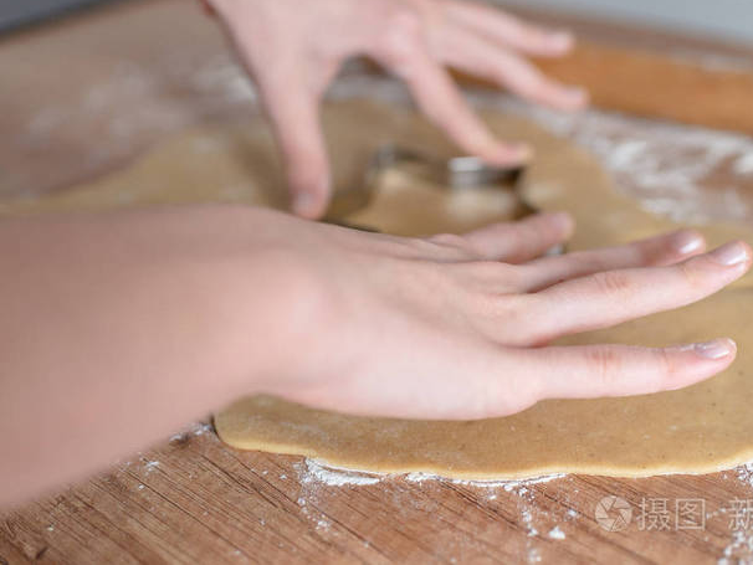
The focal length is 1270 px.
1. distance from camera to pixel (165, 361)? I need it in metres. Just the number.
0.320
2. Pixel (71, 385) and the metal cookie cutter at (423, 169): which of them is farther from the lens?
metal cookie cutter at (423, 169)
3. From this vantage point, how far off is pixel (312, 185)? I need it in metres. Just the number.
0.529
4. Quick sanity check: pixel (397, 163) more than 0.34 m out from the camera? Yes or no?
Yes.
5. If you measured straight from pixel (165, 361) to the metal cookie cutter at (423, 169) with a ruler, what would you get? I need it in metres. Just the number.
0.273
